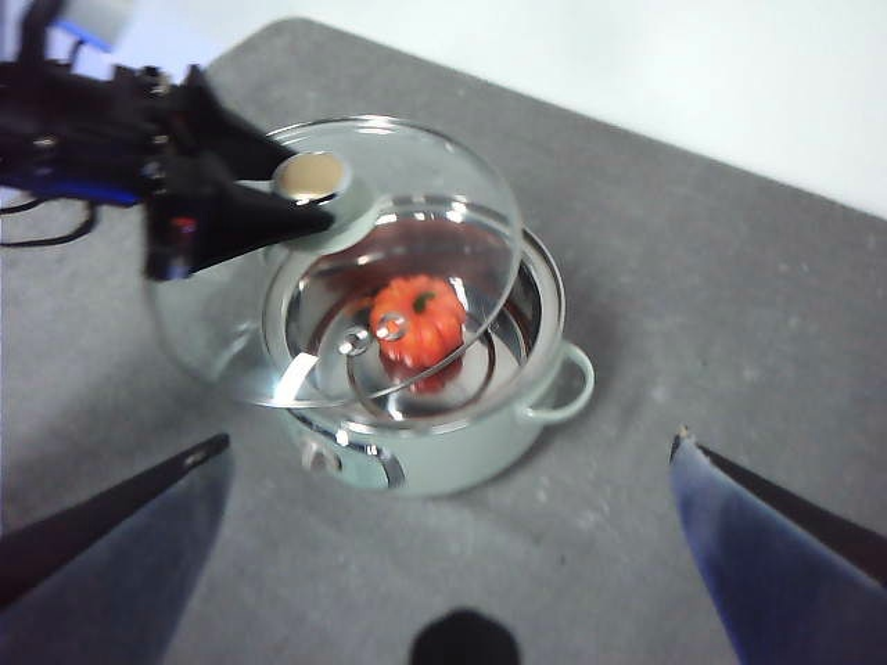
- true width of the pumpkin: 75 mm.
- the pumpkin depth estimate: 507 mm.
